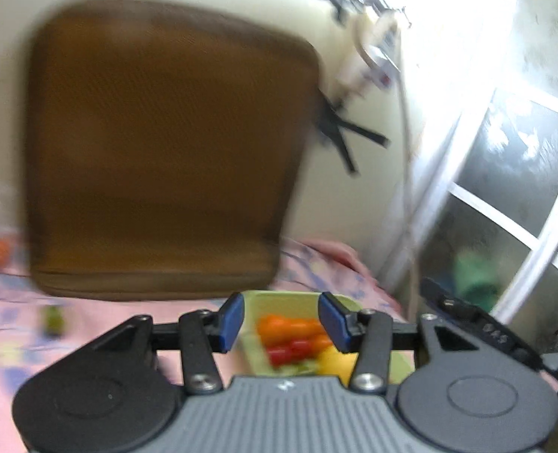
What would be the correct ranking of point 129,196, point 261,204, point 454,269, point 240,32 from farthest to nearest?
1. point 454,269
2. point 261,204
3. point 129,196
4. point 240,32

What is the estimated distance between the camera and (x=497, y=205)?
418 millimetres

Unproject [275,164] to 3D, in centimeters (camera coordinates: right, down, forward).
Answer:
(-0.5, -8.4, 36.8)

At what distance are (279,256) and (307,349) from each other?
186 mm

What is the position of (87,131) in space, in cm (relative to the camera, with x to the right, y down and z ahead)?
(-20.6, -10.4, 23.5)

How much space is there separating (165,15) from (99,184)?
0.202m

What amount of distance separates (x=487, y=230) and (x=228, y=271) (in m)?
0.483

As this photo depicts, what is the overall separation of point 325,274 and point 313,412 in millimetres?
439

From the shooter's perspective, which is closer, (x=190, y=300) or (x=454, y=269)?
(x=190, y=300)

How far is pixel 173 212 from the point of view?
0.331 m

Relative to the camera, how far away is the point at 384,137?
46.5 cm

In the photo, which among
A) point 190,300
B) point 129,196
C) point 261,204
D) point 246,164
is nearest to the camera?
point 129,196

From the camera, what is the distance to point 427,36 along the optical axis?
383 mm

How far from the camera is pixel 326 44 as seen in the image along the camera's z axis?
32.3 cm

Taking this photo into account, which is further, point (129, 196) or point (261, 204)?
point (261, 204)

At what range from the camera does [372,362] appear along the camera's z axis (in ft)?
0.210

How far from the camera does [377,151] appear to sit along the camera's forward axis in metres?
0.477

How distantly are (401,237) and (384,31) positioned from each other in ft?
1.433

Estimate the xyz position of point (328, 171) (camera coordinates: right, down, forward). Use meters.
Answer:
(0.081, -0.090, 0.446)

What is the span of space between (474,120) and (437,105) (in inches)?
3.45

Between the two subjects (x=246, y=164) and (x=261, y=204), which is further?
(x=261, y=204)

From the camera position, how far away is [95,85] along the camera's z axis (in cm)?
21.5

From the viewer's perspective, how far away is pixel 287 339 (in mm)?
277
